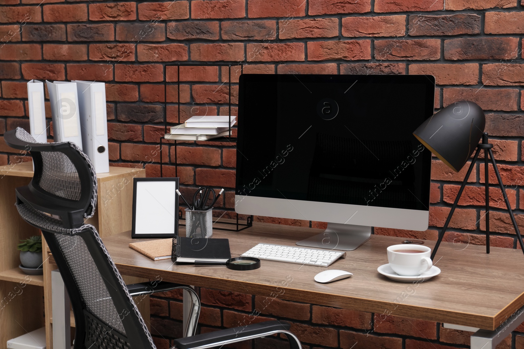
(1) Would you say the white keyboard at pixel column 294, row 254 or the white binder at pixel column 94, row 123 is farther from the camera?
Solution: white binder
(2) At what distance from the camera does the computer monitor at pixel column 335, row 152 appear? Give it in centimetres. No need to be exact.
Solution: 233
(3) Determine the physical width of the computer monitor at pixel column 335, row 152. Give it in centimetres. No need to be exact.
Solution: 57
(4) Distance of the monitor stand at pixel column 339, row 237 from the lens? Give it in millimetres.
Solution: 2406
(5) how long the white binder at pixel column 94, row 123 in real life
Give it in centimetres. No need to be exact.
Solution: 31
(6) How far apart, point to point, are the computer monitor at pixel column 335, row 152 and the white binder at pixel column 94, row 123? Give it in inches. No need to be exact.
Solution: 34
